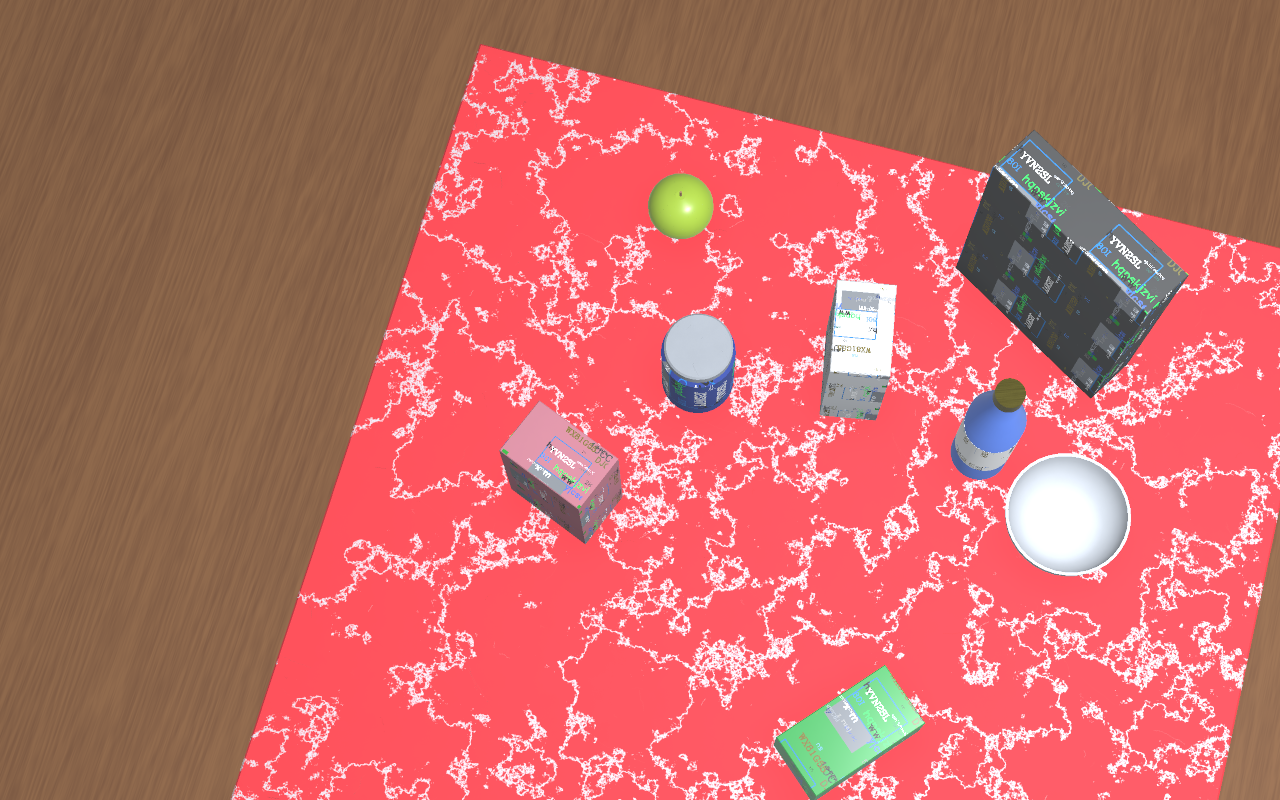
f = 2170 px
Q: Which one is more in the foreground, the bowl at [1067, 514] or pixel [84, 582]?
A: The bowl at [1067, 514]
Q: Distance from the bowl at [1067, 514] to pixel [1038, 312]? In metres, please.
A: 0.22 m
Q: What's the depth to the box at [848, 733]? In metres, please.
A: 2.17 m
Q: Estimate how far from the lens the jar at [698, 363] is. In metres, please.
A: 2.22 m
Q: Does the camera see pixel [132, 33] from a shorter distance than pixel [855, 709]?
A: No
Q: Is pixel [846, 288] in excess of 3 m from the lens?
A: No
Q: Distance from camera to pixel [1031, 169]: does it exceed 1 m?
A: Yes
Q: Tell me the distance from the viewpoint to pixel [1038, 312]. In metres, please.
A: 2.27 m
